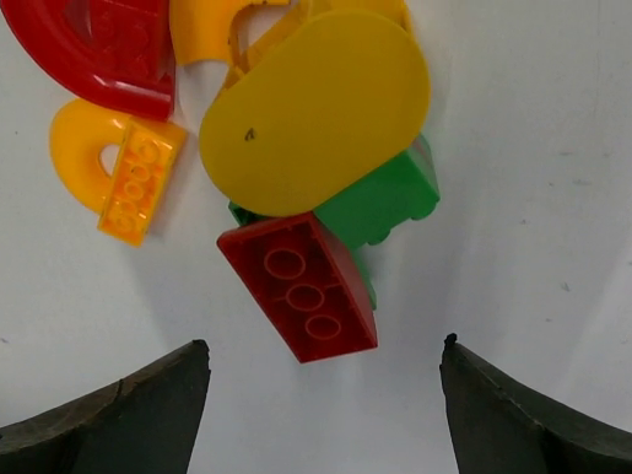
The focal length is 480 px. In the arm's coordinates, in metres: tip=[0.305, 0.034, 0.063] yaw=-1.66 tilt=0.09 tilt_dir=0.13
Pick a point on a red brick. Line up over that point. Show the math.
Red brick: at (300, 301)
Going straight down, the gripper lands at: (325, 302)
Gap right in the picture: about -0.009 m
Gap up in the picture: about 0.000 m
Picture right, in the arm's axes = (cos(yaw), sin(yaw)) = (cos(-1.66), sin(-1.66)) = (-0.089, -0.996)
Picture up, in the arm's axes = (-sin(yaw), cos(yaw)) = (0.996, -0.089)
Move = gap right * picture right + gap up * picture up = -0.009 * (-0.089, -0.996) + 0.000 * (0.996, -0.089) = (0.001, 0.009) m
Target = tip + move = (0.305, 0.034) + (0.001, 0.009) = (0.306, 0.043) m
Length of the move = sqrt(0.001^2 + 0.009^2) = 0.009 m
Lined up before the move (within 0.02 m)? 0.009 < 0.02, so yes
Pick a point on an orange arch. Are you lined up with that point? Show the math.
Orange arch: at (122, 160)
Going straight down, the gripper lands at: (325, 302)
Gap right in the picture: about -0.064 m
Gap up in the picture: about 0.040 m
Picture right, in the arm's axes = (cos(yaw), sin(yaw)) = (cos(-1.66), sin(-1.66)) = (-0.089, -0.996)
Picture up, in the arm's axes = (-sin(yaw), cos(yaw)) = (0.996, -0.089)
Move = gap right * picture right + gap up * picture up = -0.064 * (-0.089, -0.996) + 0.040 * (0.996, -0.089) = (0.046, 0.060) m
Target = tip + move = (0.305, 0.034) + (0.046, 0.060) = (0.351, 0.094) m
Length of the move = sqrt(0.046^2 + 0.060^2) = 0.076 m
Lined up (within 0.02 m)? 0.076 >= 0.02, so no
